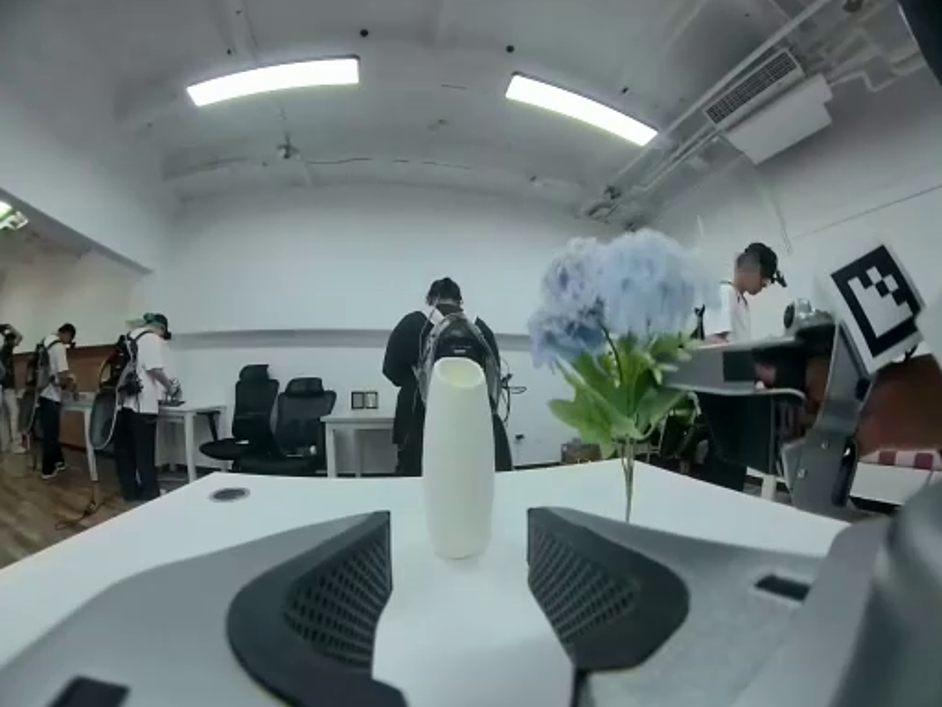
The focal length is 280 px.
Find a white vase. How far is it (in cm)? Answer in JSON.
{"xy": [457, 431], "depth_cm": 24.5}
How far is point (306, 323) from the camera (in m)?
2.387
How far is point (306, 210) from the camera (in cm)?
234.2
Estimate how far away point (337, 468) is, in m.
2.525
